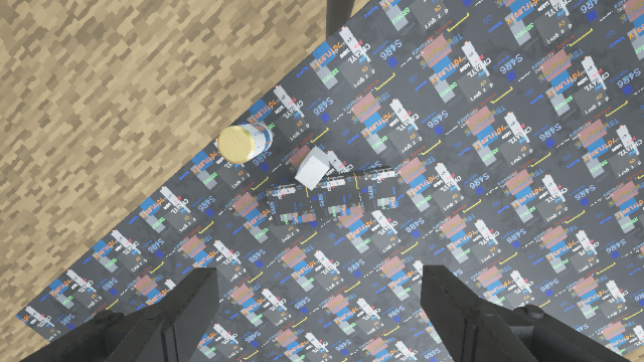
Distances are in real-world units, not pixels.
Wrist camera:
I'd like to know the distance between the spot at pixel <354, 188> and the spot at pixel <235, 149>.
Approx. 0.215m.

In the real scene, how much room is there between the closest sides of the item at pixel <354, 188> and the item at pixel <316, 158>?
Approx. 0.009m.

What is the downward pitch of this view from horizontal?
Approx. 76°.

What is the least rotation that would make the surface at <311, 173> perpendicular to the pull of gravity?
Approx. 0°.

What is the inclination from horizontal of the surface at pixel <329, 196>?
Approx. 0°.

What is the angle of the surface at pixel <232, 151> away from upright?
Approx. 90°.

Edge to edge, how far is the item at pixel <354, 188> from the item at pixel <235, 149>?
Approx. 0.068m.

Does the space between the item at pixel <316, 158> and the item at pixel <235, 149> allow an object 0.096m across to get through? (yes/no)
No.

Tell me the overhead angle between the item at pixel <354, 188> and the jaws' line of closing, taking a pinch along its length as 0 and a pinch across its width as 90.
Approx. 9°.

